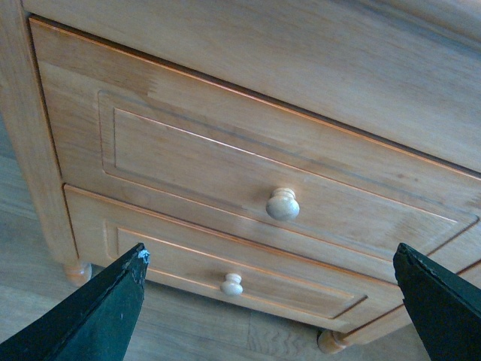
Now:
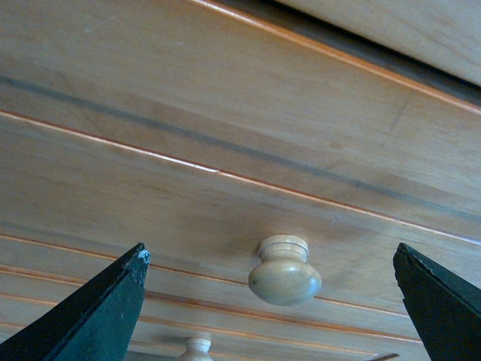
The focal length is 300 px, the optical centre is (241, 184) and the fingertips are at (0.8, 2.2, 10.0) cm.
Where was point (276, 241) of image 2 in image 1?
[280, 189]
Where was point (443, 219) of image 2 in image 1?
[354, 180]
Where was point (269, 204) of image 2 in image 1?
[276, 170]
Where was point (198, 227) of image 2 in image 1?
[244, 182]
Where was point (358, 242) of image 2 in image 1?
[318, 193]
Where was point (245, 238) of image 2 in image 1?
[265, 188]
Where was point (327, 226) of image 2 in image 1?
[302, 182]
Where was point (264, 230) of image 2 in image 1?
[274, 184]
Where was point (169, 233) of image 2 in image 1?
[229, 186]
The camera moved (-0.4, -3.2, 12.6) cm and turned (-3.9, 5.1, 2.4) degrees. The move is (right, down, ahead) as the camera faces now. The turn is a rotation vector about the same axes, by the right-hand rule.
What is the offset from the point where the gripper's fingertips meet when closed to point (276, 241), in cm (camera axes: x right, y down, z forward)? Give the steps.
Match in image 1: (280, 189)
Lens distortion: small
With the camera's turn undone = (280, 189) rotated by (3.9, -5.1, -2.4) degrees = (253, 168)
Parallax in y = 168 - 241 = -73 px
Pixels from centre = 168 - 184 = -16 px
Depth = (focal length * move down - pixels from centre * move ahead) / parallax = (300 * (-3.2) - (-16) * 12.6) / (-73) = (-960 - (-201.6)) / (-73) = -758.4 / (-73) = 10.4 cm
Right of the camera = (x - centre x) * depth / focal length = (276 - 241) * 10.4 / 300 = 1.2 cm
Down from the camera = (y - centre y) * depth / focal length = (241 - 184) * 10.4 / 300 = 2.0 cm
From the fingertips = (right, down, depth) - fingertips = (1.2, 2.0, 10.4) - (0.8, 2.2, 10.0) = (0.4, -0.2, 0.4) cm
Between the fingers? yes
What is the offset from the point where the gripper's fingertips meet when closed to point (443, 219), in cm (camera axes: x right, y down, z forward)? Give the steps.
Match in image 1: (354, 180)
Lens distortion: small
With the camera's turn undone = (354, 180) rotated by (3.9, -5.1, -2.4) degrees = (324, 156)
Parallax in x = 324 - 443 = -119 px
Pixels from centre = 324 - 241 = 83 px
Depth = (focal length * move right - pixels from centre * move ahead) / parallax = (300 * (-0.4) - 83 * 12.6) / (-119) = (-120 - 1045.8) / (-119) = -1165.8 / (-119) = 9.8 cm
Right of the camera = (x - centre x) * depth / focal length = (443 - 241) * 9.8 / 300 = 6.6 cm
Down from the camera = (y - centre y) * depth / focal length = (219 - 184) * 9.8 / 300 = 1.1 cm
From the fingertips = (right, down, depth) - fingertips = (6.6, 1.1, 9.8) - (0.8, 2.2, 10.0) = (5.8, -1.1, -0.2) cm
Between the fingers? no
